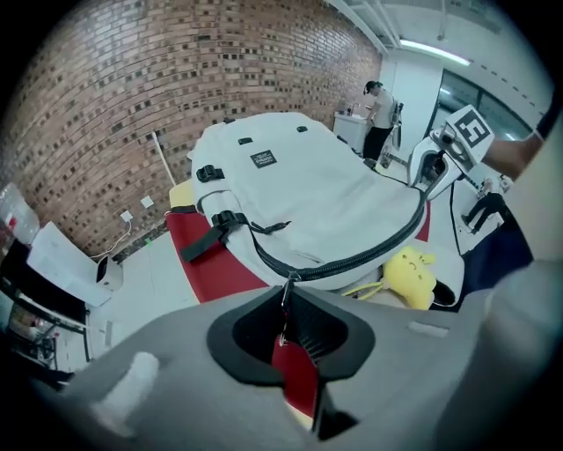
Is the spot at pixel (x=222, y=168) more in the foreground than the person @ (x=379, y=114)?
yes

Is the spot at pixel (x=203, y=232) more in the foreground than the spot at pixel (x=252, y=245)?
no

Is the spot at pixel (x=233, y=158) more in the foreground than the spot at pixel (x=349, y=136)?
yes

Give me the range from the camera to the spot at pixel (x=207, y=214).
20.7 cm

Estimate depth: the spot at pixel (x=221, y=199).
20.8 cm

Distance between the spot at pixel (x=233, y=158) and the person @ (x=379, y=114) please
246.6 cm

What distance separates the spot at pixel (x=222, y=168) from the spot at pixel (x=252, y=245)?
15.9 cm

